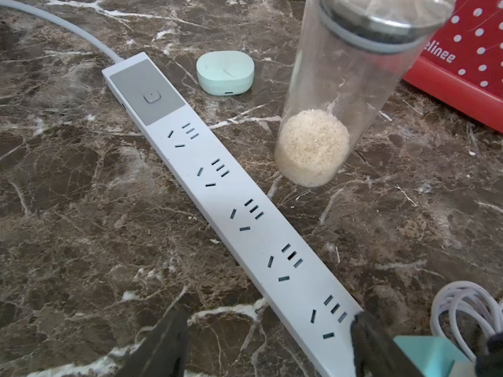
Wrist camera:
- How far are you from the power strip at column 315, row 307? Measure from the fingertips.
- 88 millimetres
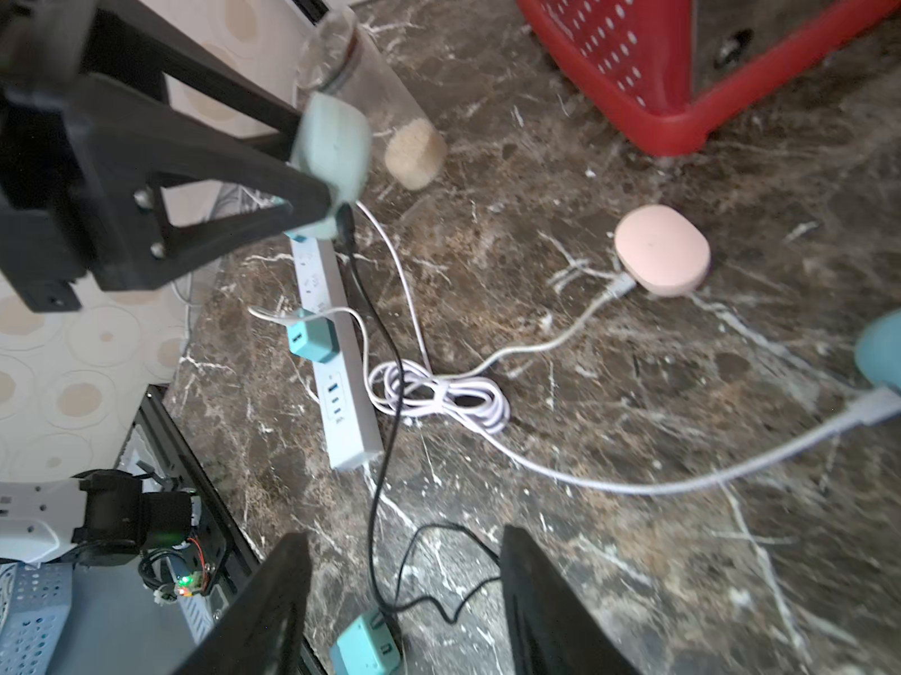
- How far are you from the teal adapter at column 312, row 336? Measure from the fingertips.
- 284 millimetres
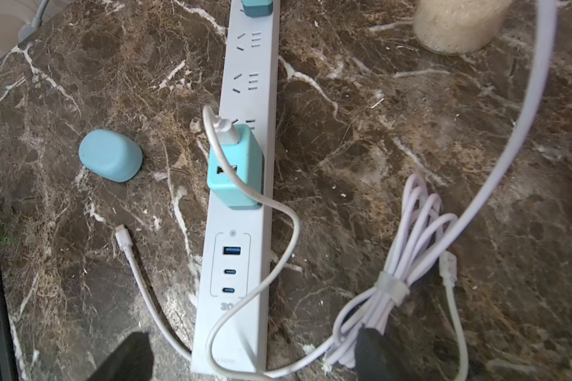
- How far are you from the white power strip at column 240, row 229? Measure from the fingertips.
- 113 millimetres
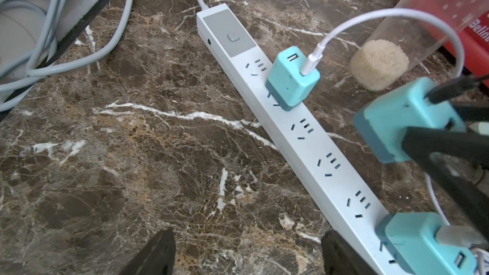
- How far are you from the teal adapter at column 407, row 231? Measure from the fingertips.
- 135 millimetres
